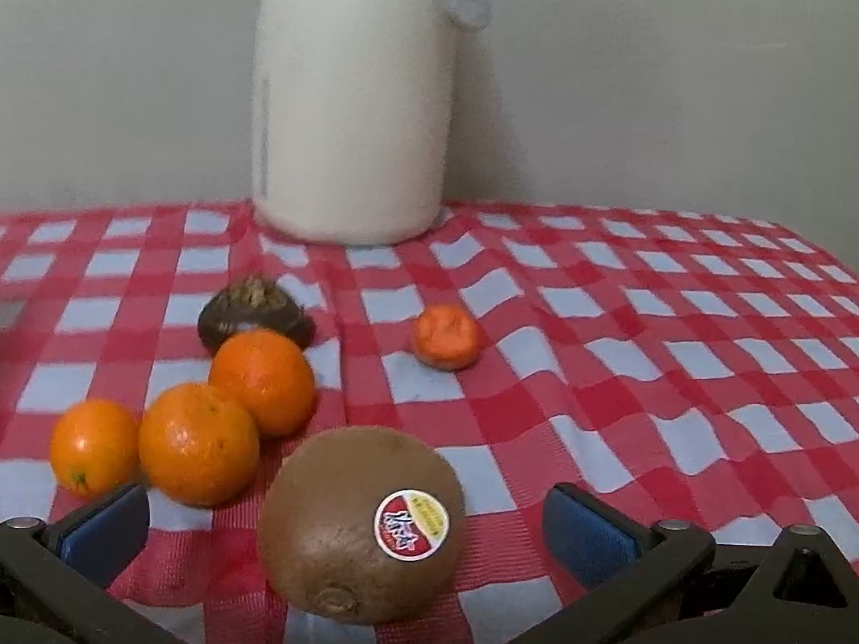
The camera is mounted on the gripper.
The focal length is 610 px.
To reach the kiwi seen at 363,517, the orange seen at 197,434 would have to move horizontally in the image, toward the right.
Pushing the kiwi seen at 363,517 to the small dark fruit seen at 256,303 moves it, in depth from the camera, farther
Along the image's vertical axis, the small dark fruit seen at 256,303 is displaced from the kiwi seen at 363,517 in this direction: up.
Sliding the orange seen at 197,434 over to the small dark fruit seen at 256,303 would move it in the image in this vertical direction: up.
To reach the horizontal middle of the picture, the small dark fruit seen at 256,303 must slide right.
